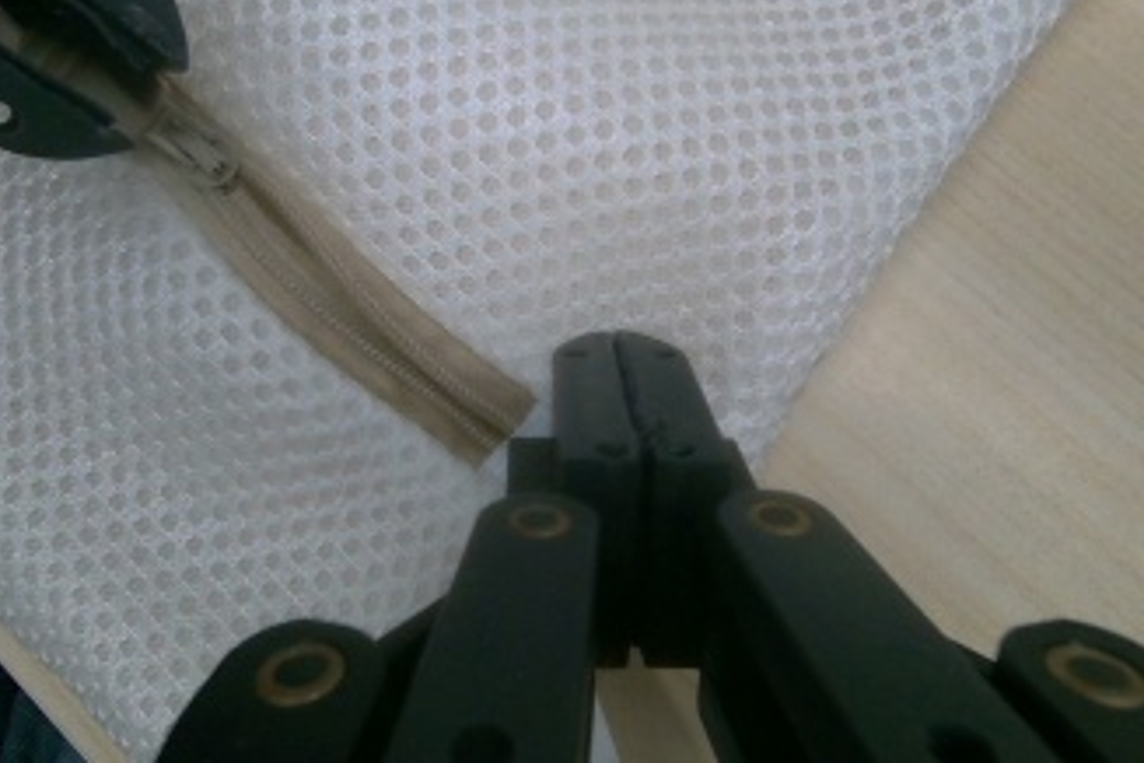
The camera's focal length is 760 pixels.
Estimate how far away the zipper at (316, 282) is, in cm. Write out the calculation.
True span ≈ 1.5 cm
Endpoints: (285, 317), (351, 244)
Span in pixels = √((351 - 285)² + (317 - 244)²) = 98 px
Depth = focal length · true span / span in pixels = 760 · 1.5 / 98 = 11.6 cm
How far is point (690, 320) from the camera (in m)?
0.109
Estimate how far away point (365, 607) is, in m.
0.098
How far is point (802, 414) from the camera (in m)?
0.113
